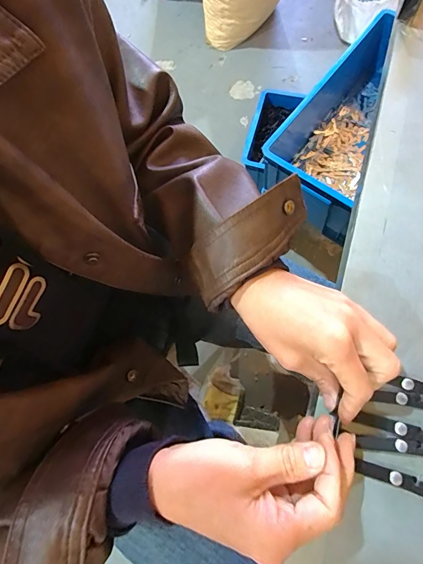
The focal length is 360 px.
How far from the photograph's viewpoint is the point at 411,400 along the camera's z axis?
0.878ft

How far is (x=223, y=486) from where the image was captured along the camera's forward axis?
0.217 meters

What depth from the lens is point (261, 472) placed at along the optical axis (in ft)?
0.729

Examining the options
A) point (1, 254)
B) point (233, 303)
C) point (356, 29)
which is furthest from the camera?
point (356, 29)

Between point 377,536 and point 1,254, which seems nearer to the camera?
point 1,254

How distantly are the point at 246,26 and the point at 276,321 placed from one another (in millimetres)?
1554

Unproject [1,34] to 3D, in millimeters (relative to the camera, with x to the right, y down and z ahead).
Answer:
(-98, -117, 156)

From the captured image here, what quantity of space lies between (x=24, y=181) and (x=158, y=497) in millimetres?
191

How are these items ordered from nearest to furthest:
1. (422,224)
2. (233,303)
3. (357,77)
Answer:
1. (233,303)
2. (422,224)
3. (357,77)

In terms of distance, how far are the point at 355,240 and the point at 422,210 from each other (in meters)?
0.068

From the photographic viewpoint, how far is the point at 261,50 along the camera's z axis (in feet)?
4.780

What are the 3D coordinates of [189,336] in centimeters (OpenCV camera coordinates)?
(-2.9, 6.8, 51.8)

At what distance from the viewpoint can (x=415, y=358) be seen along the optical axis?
27.5 cm

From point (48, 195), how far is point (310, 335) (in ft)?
0.572

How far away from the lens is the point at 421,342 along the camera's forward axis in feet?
0.911

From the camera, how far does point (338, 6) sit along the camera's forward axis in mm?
1393

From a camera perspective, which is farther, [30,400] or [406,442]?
[406,442]

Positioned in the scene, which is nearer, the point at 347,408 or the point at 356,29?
the point at 347,408

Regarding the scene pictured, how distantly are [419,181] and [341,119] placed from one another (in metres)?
0.844

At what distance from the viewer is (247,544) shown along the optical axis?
21.0 cm

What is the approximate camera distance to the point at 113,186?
0.780 feet

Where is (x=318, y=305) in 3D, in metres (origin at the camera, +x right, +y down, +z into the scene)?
(0.071, 0.013, 0.238)

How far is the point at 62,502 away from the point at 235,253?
17.8 centimetres
